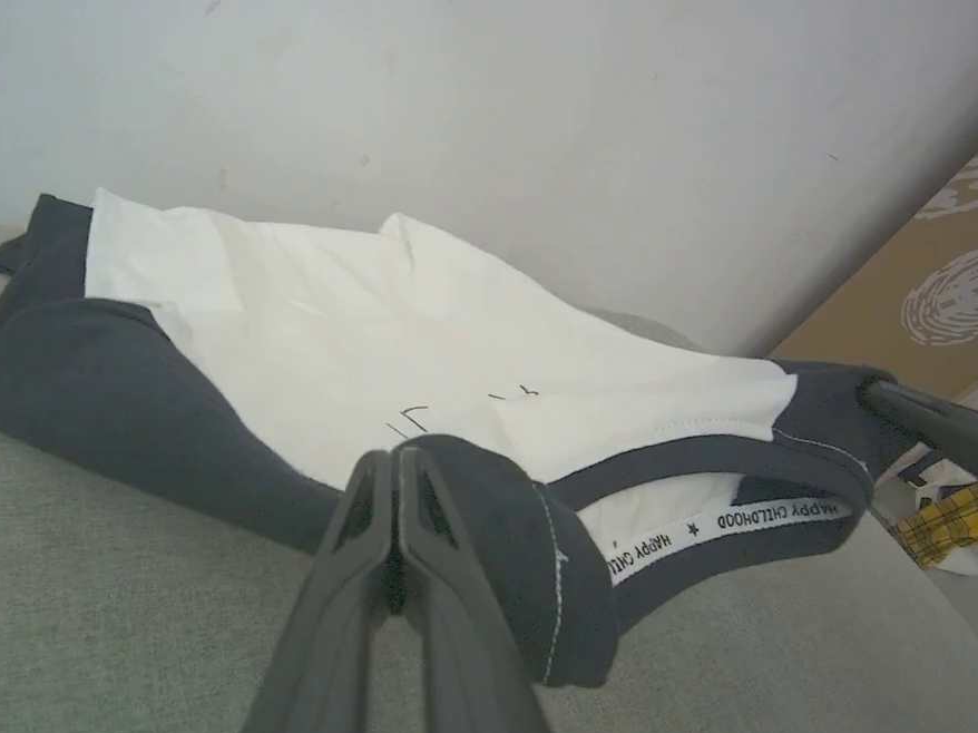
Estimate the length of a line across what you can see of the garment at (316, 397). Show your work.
Physical size ~ 36.6 cm
Edge pixels: (1, 295), (797, 555)
Size in the image = sqrt((797 - 1)**2 + (555 - 295)**2) = 837 px
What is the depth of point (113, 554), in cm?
19.7
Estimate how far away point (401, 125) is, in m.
0.510
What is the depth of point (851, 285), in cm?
82.3
